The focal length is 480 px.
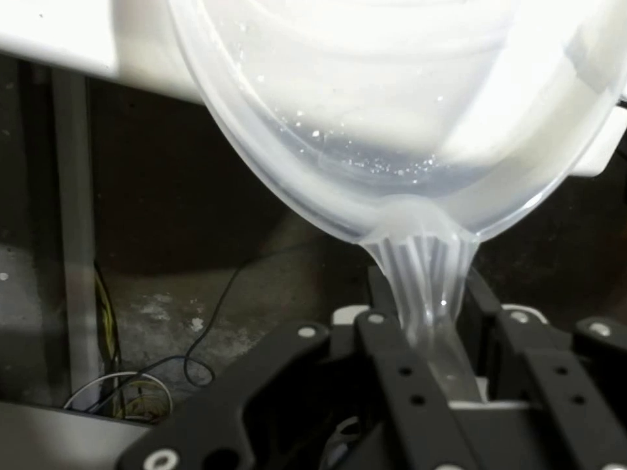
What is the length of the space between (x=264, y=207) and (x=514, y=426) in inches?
46.79

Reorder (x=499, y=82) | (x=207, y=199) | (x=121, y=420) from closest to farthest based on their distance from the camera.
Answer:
1. (x=499, y=82)
2. (x=207, y=199)
3. (x=121, y=420)

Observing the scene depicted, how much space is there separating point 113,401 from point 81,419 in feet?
0.488

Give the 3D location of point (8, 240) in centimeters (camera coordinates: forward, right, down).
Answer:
(115.1, -70.8, 1.3)

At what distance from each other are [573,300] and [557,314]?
0.065 metres

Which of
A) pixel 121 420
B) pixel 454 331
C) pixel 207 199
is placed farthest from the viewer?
pixel 121 420

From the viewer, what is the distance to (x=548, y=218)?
128.5cm

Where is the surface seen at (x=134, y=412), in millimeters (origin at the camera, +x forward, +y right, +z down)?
(1520, -556, 554)

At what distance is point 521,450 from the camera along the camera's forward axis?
0.083 m

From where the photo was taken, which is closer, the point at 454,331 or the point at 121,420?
the point at 454,331

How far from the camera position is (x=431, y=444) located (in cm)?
7.5

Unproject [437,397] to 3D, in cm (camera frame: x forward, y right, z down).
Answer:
(8.9, 2.3, 3.1)

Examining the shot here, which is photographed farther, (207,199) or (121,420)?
(121,420)

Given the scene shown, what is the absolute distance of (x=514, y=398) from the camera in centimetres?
11.3

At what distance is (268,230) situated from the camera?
128.9 centimetres

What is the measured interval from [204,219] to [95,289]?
375mm

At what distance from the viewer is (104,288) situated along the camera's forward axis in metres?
1.364

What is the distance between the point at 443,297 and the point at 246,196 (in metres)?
1.128

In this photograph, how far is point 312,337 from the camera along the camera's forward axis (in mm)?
119

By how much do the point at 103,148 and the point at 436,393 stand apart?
1.251 m

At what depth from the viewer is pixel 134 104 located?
1.149 meters

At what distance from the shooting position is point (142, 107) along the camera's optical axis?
115.0 centimetres

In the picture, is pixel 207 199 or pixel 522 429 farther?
pixel 207 199
